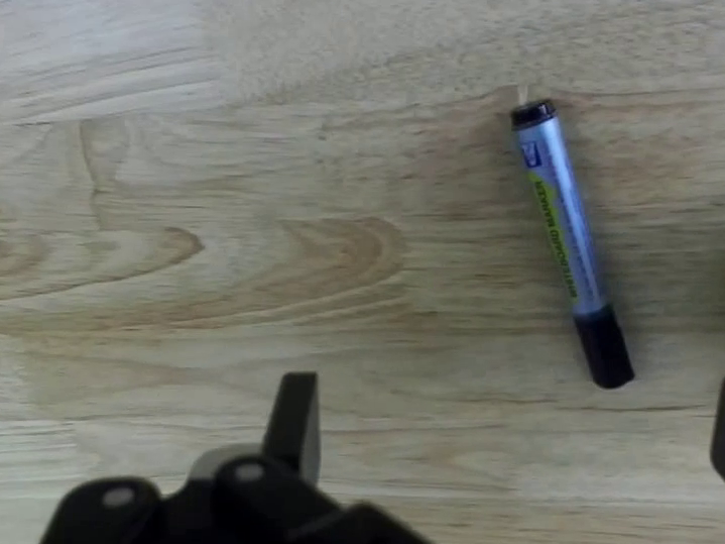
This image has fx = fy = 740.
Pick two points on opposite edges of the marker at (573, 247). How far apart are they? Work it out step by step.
Real size: about 12.9 cm
Edge pixels: (529, 103), (617, 386)
Apparent size = sqrt((617 - 529)^2 + (386 - 103)^2) = 296 px
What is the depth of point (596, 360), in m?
0.323
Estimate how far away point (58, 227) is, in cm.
35.2
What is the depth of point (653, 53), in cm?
28.7
